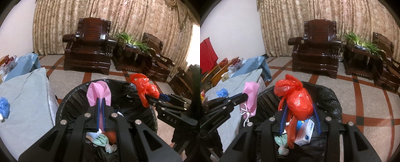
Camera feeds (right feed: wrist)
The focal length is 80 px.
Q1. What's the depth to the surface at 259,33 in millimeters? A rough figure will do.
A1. The surface at 259,33 sits about 1857 mm away.

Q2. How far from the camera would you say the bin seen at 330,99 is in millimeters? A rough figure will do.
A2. It's roughly 221 mm from the lens.

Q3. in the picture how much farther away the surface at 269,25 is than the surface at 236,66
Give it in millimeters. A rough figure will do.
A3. The gap is 1035 mm.

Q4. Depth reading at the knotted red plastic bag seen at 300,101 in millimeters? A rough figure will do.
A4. Depth: 101 mm.

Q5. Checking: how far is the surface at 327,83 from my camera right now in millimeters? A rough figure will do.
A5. Roughly 1086 mm.

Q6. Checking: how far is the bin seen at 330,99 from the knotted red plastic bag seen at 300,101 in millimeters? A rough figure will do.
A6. It comes to 153 mm.

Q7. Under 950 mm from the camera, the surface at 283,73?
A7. No.

